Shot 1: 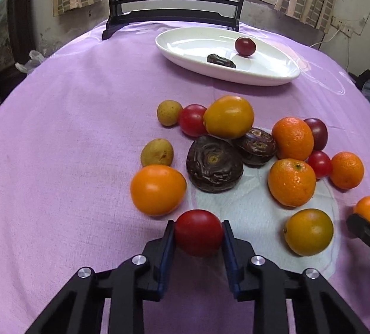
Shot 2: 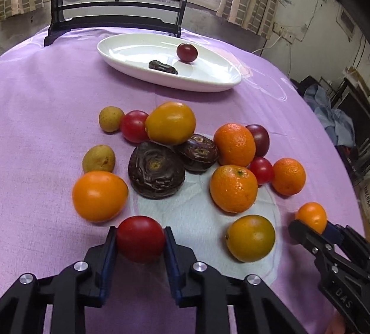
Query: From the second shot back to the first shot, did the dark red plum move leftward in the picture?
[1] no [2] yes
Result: 1
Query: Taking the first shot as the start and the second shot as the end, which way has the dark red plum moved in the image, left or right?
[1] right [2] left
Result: 2
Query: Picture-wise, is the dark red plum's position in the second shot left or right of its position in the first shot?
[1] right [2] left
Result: 2
